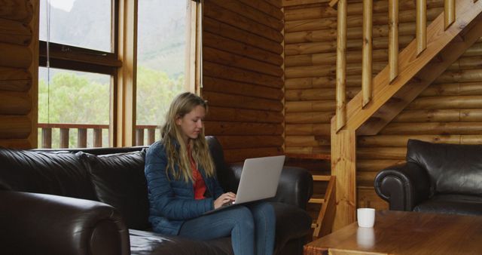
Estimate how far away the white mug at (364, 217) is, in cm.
287.3
